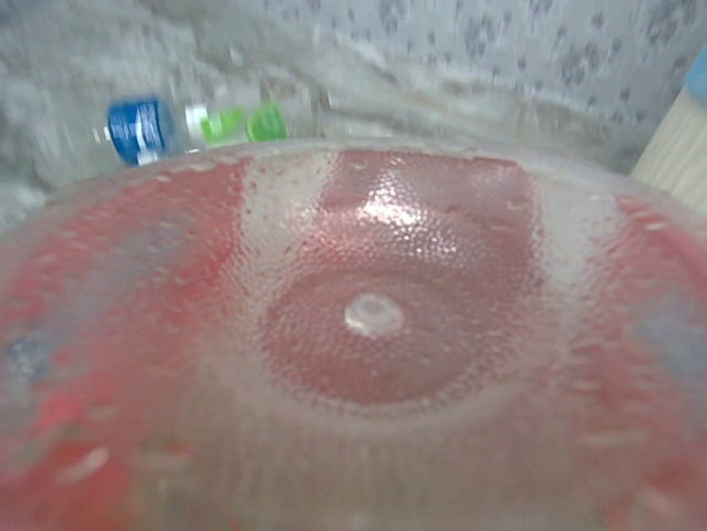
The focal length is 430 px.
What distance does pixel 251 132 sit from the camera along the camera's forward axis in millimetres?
390

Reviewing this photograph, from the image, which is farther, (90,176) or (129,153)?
(90,176)

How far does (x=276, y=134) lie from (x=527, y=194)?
0.30 metres

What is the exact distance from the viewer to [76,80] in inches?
20.92

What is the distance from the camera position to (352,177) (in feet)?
0.50

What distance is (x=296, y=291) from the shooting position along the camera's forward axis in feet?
0.46

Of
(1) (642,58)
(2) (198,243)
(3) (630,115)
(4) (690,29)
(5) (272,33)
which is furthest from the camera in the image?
(5) (272,33)

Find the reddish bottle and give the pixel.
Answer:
(376,321)

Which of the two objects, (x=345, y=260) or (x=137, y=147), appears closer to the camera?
(x=345, y=260)

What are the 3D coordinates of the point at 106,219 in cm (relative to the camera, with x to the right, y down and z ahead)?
(-7.3, -1.4, 12.6)

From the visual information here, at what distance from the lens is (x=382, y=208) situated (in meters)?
0.15

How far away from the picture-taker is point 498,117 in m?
0.47

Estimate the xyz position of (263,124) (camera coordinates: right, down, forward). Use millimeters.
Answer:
(-84, -130, 394)

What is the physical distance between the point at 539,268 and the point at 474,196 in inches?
1.31

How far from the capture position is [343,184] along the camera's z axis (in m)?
0.15

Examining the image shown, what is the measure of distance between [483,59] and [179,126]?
365 mm

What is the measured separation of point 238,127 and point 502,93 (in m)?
0.30

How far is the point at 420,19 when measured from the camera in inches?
20.46
